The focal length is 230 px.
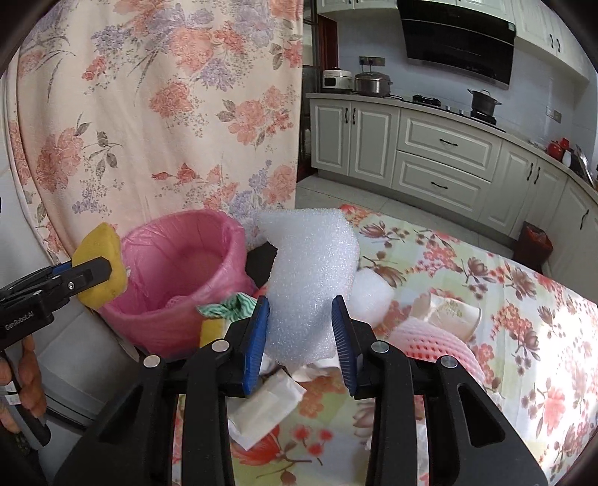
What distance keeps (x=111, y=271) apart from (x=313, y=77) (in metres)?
2.378

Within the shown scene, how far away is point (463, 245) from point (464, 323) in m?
0.222

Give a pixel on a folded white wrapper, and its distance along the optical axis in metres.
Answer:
(265, 408), 0.188 metres

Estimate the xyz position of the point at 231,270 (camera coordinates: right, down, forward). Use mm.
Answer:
(-84, 28, 274)

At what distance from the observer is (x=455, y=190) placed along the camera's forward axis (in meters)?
1.322

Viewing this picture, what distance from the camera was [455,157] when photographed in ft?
3.950

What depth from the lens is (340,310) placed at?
10.3 cm

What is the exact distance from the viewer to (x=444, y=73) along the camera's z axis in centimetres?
120.3

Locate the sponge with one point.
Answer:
(98,243)

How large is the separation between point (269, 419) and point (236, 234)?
238mm

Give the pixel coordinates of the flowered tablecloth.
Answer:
(523, 318)

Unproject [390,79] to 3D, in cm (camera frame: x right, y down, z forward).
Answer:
(80.5, -150.0, 153.6)

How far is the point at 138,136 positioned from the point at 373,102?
5.141 ft

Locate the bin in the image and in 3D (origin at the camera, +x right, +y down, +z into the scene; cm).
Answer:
(179, 277), at (-25.5, 6.3, 43.8)

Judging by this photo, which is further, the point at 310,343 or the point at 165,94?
the point at 165,94

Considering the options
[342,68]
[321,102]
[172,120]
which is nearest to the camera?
[172,120]

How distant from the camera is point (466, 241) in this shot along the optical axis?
1.326 m

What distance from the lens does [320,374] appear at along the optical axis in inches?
8.28

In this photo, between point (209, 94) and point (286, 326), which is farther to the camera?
point (209, 94)

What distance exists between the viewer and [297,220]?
5.24 inches

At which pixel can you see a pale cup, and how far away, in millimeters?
(452, 314), 235 millimeters

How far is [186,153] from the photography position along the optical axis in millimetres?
384
